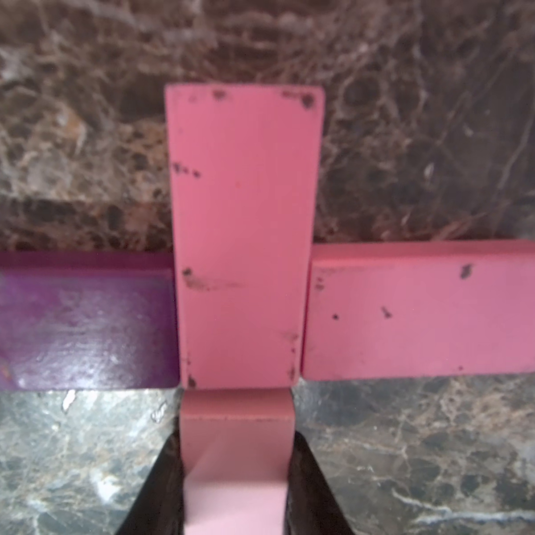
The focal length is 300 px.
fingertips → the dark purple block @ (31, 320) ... 3 in.
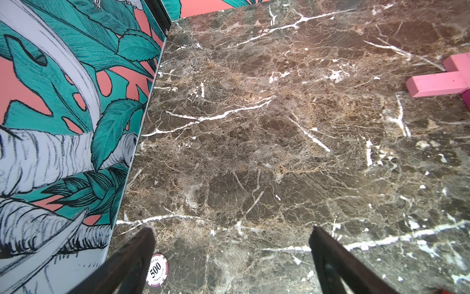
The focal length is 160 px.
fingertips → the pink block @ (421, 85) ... 14 in.
